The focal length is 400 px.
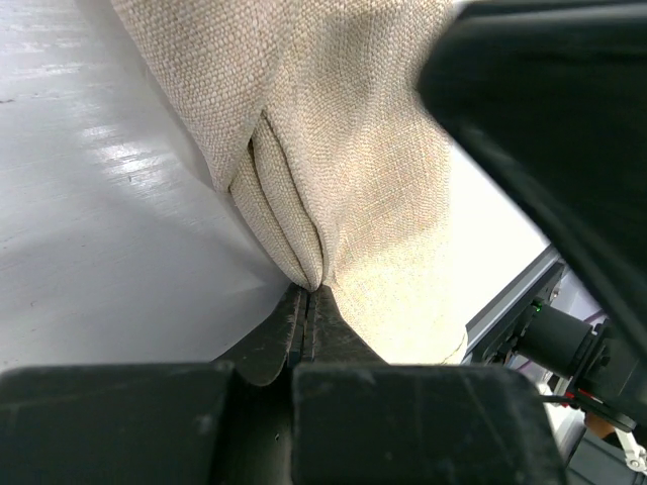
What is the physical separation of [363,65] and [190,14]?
4.5cm

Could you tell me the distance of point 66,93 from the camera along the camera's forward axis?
7.8 centimetres

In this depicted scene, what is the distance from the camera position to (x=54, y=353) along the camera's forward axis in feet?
0.315

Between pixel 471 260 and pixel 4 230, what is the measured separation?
0.253 meters

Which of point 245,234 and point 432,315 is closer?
point 245,234

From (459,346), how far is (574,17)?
0.732ft

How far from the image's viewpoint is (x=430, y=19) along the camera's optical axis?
0.101 meters

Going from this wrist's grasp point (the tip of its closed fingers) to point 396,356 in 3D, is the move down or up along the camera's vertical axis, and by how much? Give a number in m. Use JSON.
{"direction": "down", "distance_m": 0.039}

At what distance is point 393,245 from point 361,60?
75 mm

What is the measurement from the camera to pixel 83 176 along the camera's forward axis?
0.085 m

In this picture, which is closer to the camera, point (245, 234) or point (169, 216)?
point (169, 216)

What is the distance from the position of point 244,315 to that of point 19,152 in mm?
81

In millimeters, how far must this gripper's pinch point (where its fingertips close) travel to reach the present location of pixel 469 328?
222

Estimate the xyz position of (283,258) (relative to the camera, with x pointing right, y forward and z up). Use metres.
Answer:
(-0.014, 0.129, -0.003)

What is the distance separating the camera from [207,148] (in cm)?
9.6

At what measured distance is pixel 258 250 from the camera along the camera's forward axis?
13.0 cm

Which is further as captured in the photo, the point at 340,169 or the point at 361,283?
the point at 361,283

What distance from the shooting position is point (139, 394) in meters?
0.032

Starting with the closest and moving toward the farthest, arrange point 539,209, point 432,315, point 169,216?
point 539,209
point 169,216
point 432,315

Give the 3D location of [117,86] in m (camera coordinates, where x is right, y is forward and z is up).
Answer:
(-0.044, 0.083, 0.034)

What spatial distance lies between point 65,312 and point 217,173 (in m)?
0.050

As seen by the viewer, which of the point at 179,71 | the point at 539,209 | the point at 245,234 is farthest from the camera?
the point at 245,234

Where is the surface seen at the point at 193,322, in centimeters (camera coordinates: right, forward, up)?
(-4.1, 12.3, -2.3)

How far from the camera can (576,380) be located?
1.197 ft

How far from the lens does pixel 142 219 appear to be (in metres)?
0.099

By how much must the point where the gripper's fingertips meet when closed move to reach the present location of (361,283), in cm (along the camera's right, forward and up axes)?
(2.0, 0.9, 0.2)

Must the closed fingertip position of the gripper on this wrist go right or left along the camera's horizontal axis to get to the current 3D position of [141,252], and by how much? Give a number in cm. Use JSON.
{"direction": "left", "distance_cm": 4.2}
